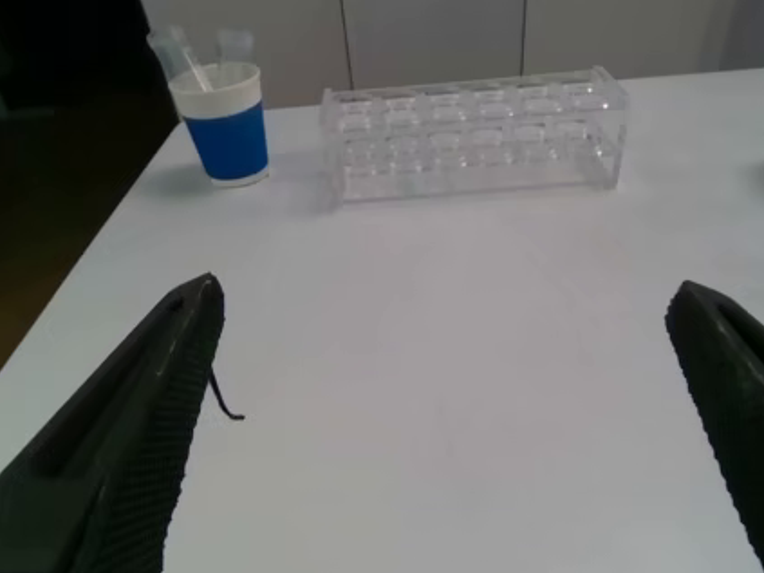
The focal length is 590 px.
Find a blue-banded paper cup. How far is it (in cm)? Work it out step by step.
Position in the image: (223, 112)
Endpoints: (216, 88), (236, 186)
Size in pixels = √((236 - 216)² + (186 - 88)²) = 100 px
Real size ≈ 8.7 cm
Depth = focal length × real size / size in pixels = 590 × 8.7 / 100 = 51.3 cm
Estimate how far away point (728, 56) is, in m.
1.258
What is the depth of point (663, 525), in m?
0.258
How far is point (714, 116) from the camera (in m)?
0.569
